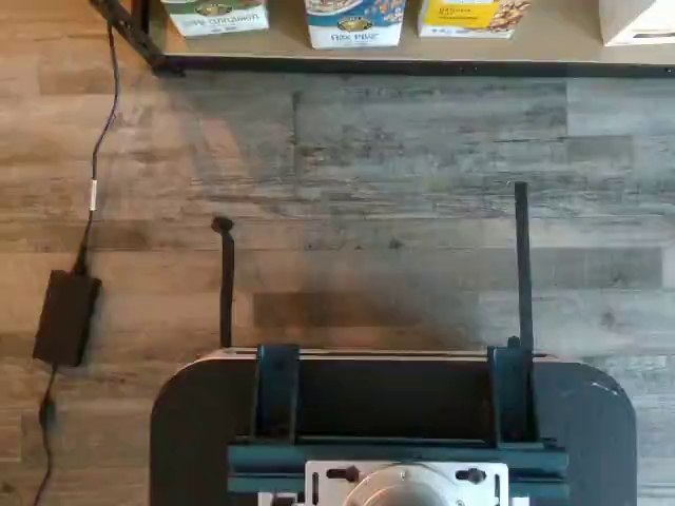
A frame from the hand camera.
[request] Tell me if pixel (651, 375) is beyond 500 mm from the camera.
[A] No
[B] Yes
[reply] [B] Yes
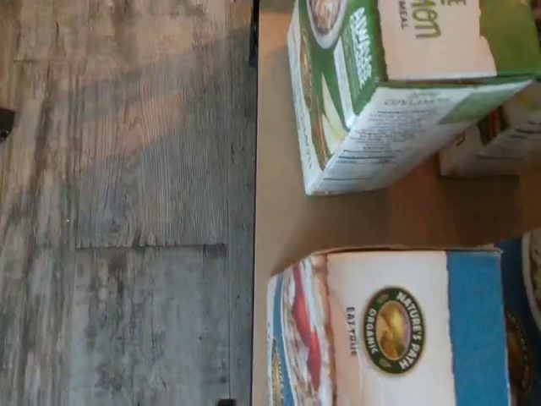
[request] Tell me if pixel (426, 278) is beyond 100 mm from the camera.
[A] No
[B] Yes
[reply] [B] Yes
